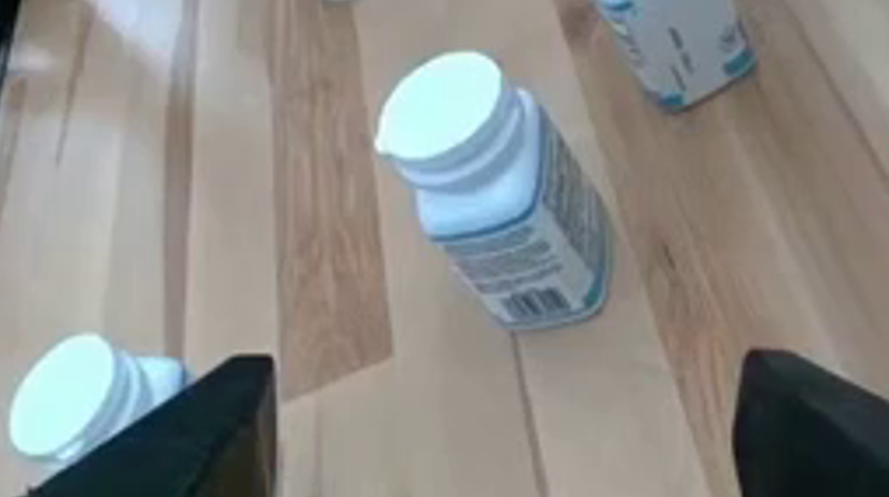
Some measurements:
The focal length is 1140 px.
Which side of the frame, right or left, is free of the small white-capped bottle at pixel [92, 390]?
right

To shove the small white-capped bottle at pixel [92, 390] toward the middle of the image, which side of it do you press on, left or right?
left

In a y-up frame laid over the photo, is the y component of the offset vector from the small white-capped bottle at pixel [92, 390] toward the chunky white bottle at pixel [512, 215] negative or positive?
positive

